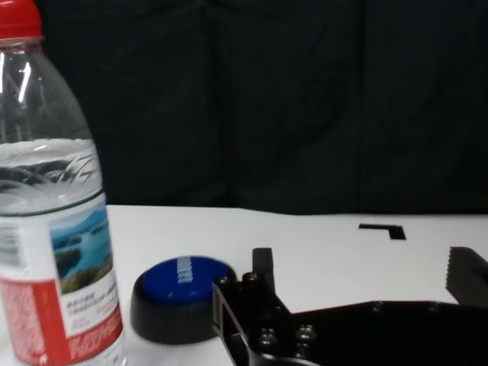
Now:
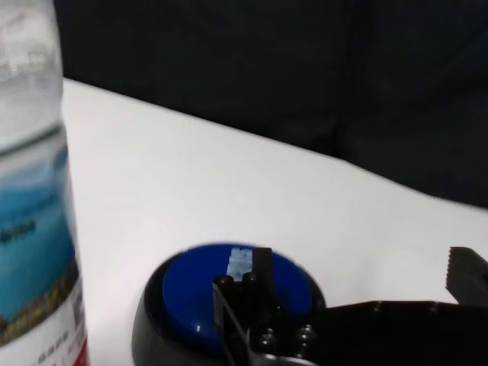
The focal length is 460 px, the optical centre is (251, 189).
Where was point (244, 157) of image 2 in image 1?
[168, 222]
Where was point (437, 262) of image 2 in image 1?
[303, 249]
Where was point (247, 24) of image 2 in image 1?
[150, 133]
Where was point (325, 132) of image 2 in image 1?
[221, 193]
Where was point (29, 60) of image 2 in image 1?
[94, 165]
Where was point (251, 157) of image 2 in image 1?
[173, 221]
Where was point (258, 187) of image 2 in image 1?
[183, 236]
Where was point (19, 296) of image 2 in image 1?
[99, 257]
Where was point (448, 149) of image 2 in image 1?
[298, 184]
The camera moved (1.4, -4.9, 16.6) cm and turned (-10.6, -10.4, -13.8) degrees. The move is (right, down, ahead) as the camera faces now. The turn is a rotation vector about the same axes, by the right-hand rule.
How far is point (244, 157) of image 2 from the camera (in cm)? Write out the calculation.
Same point in image 1: (168, 222)
Lens distortion: small
With the camera's turn undone = (168, 222) rotated by (10.6, 10.4, 13.8) degrees = (256, 127)
Disparity in y = 127 − 157 = -30 px
Pixels from centre = 127 − 189 = -62 px
Depth = (focal length × move down − pixels from centre × move ahead) ÷ disparity = (460 × (-4.9) − (-62) × 16.6) ÷ (-30) = (-2254 − (-1029.2)) ÷ (-30) = -1224.8 ÷ (-30) = 40.8 cm
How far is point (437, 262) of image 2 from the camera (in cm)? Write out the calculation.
Same point in image 1: (303, 249)
Lens distortion: small
With the camera's turn undone = (303, 249) rotated by (10.6, 10.4, 13.8) degrees = (383, 186)
Disparity in y = 186 − 262 = -76 px
Pixels from centre = 186 − 189 = -3 px
Depth = (focal length × move down − pixels from centre × move ahead) ÷ disparity = (460 × (-4.9) − (-3) × 16.6) ÷ (-76) = (-2254 − (-49.8)) ÷ (-76) = -2204.2 ÷ (-76) = 29.0 cm
